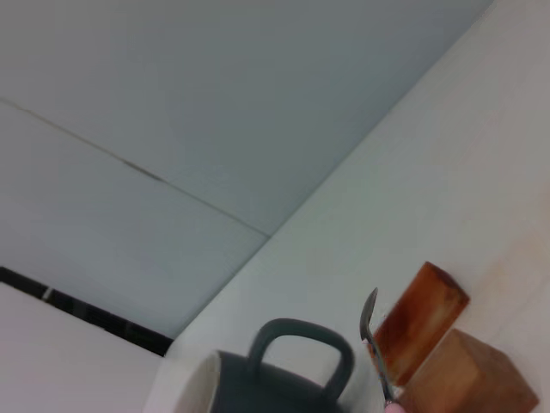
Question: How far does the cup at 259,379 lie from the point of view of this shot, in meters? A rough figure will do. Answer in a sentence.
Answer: Along the camera's viewing axis, the cup at 259,379 is 0.28 meters out.

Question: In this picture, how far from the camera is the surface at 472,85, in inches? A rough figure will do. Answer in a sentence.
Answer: The distance between the lens and the surface at 472,85 is 15 inches.

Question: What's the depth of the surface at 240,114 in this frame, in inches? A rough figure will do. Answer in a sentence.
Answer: The distance between the lens and the surface at 240,114 is 21 inches.

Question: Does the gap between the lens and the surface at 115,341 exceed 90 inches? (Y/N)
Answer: N

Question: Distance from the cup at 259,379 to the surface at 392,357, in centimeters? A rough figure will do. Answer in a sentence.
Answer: Between the surface at 392,357 and the cup at 259,379, the distance is 7 centimeters.

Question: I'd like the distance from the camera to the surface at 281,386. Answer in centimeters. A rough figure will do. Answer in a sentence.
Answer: The z-distance from the camera to the surface at 281,386 is 28 centimeters.

